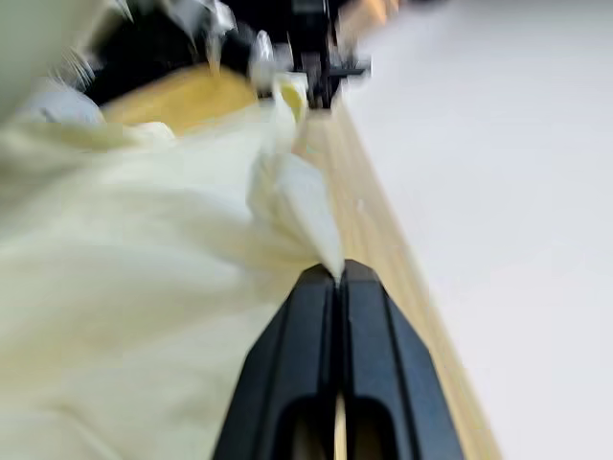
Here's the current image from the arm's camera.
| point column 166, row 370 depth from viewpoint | 147 millimeters. |
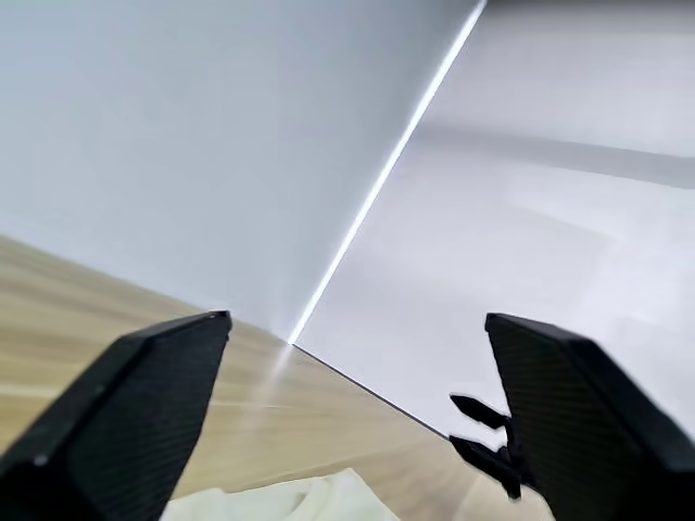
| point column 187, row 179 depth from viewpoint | 646 millimeters. |
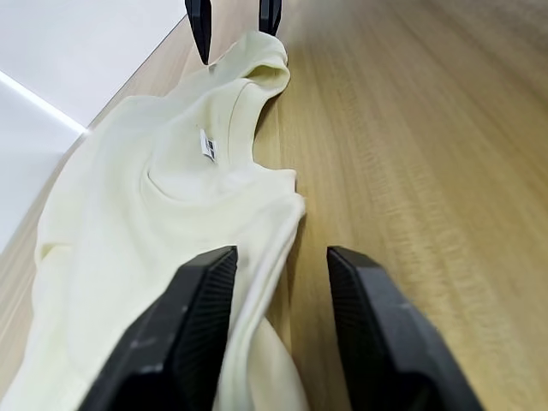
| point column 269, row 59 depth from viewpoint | 209 millimeters. |
